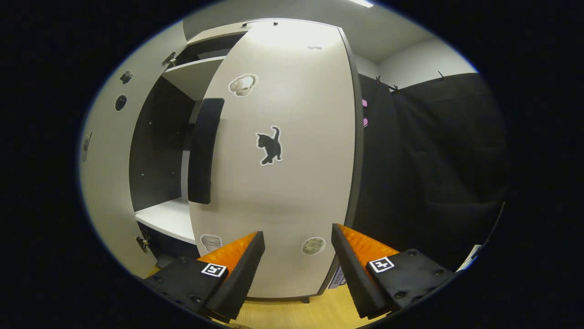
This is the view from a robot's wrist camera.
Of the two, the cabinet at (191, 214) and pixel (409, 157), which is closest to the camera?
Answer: It's the cabinet at (191, 214).
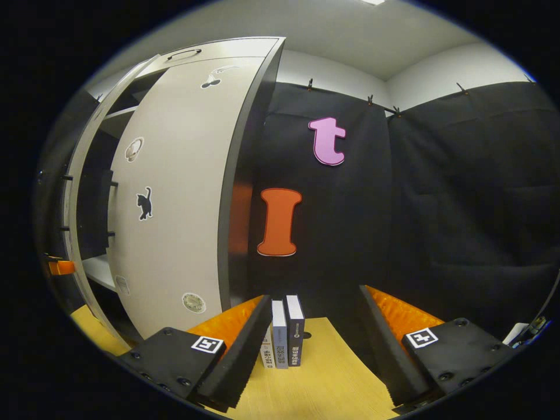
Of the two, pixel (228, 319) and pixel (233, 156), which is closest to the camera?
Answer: It's pixel (228, 319).
